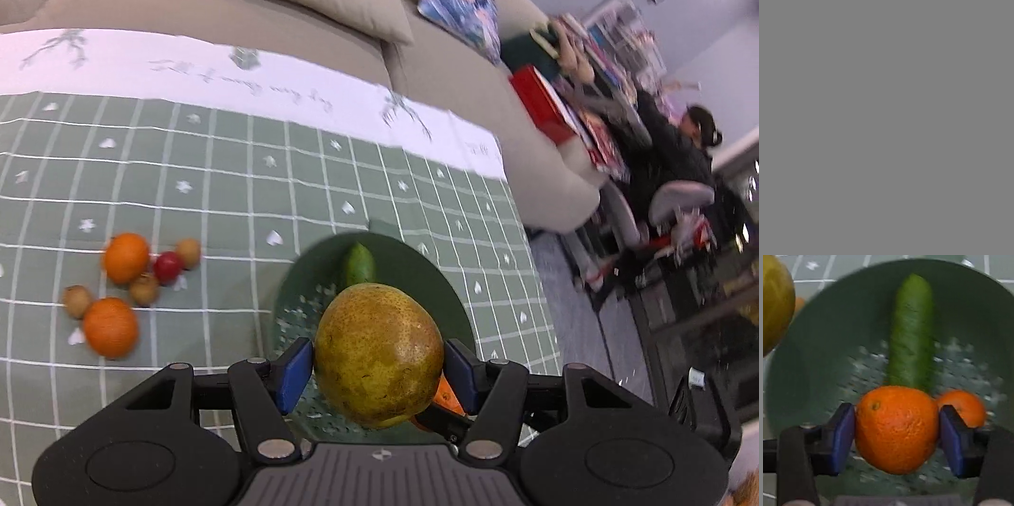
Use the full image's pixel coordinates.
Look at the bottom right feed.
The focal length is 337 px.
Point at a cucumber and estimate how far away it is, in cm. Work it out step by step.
Position in the image: (912, 336)
Edge pixels: (890, 329), (933, 334)
Size in the image = √((933 − 890)² + (334 − 329)²) = 43 px
True size ≈ 3.4 cm
Distance = focal length × true size ÷ size in the image = 337 × 3.4 ÷ 43 = 26.6 cm
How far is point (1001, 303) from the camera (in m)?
0.245
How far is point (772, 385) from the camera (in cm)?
22.9
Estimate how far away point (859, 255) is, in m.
0.408
